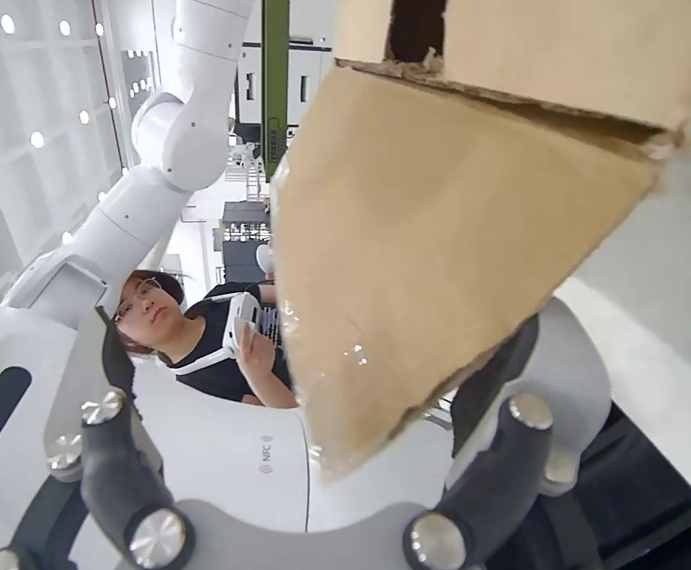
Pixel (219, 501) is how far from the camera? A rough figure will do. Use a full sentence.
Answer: Pixel (219, 501) lies at roughly 29 cm from the camera.
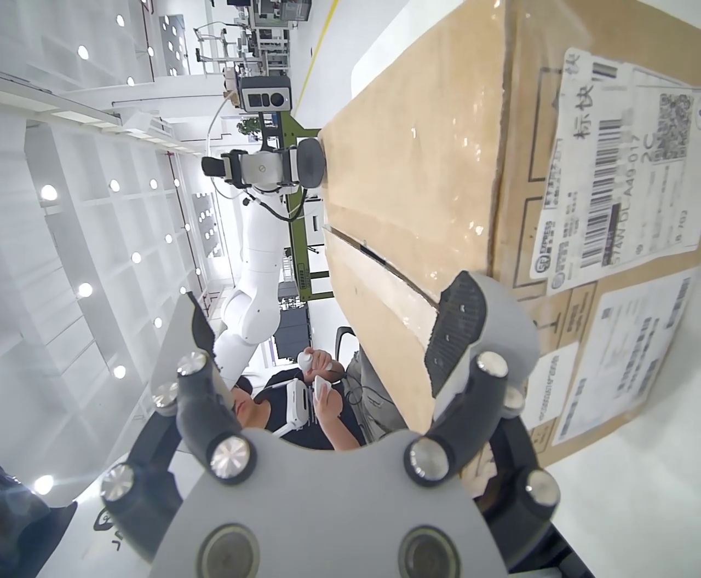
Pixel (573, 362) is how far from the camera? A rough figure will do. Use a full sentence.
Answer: Pixel (573, 362) lies at roughly 12 cm from the camera.
